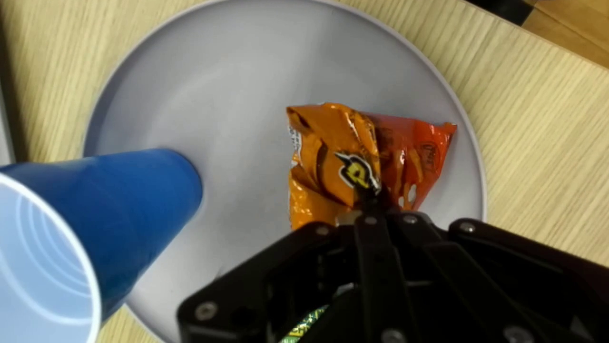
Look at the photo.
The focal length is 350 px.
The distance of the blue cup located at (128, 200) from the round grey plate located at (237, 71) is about 4.1 inches.
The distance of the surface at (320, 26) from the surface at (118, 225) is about 5.9 inches.
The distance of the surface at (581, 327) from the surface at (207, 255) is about 8.5 inches.
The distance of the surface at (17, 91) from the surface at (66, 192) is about 7.0 inches.
